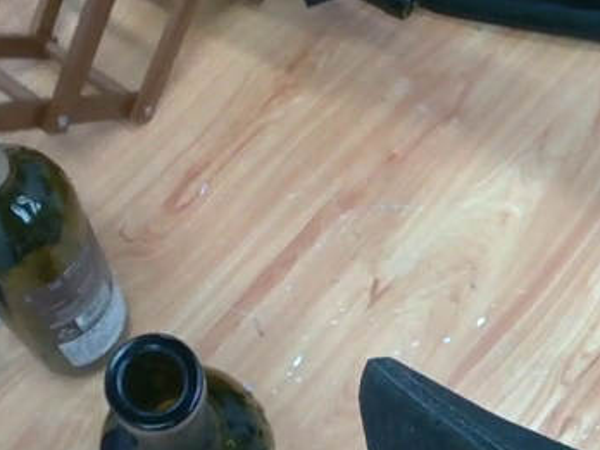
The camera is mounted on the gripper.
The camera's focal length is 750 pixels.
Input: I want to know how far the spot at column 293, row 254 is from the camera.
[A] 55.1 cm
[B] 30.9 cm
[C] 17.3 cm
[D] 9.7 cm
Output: A
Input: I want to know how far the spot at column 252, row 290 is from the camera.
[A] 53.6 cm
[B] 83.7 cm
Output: A
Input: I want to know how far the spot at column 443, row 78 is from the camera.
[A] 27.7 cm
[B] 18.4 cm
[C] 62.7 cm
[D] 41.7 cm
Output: C
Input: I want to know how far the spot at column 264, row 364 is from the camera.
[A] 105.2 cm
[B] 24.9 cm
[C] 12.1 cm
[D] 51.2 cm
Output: D
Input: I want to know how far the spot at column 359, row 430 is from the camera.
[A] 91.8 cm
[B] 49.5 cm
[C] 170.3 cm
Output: B
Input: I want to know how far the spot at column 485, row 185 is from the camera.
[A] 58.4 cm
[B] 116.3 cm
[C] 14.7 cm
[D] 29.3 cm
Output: A
